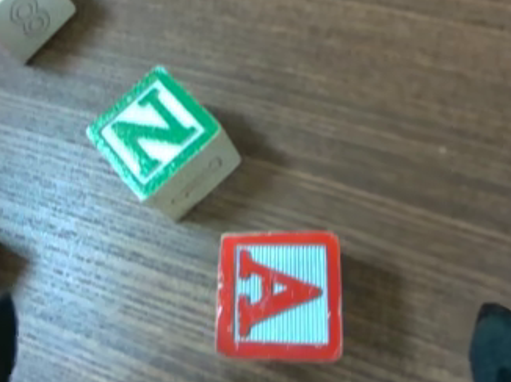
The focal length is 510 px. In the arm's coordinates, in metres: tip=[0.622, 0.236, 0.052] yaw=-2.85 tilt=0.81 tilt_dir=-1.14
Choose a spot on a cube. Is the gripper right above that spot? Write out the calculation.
Cube: at (281, 295)
Going straight down, the gripper lands at: (260, 329)
Offset right in the picture ≈ 0.005 m
Offset up in the picture ≈ 0.008 m
Picture right, in the arm's axes = (cos(yaw), sin(yaw)) = (cos(-2.85), sin(-2.85)) = (-0.958, -0.287)
Picture up, in the arm's axes = (-sin(yaw), cos(yaw)) = (0.287, -0.958)
Move = offset right · picture right + offset up · picture up = 0.005 · (-0.958, -0.287) + 0.008 · (0.287, -0.958) = (-0.002, -0.009) m
Goal = tip + move = (0.622, 0.236) + (-0.002, -0.009) = (0.620, 0.227) m
Distance to move = √((-0.002)² + (-0.009)²) = 0.009 m
Lined up (within 0.02 m)? 0.009 < 0.02, so yes
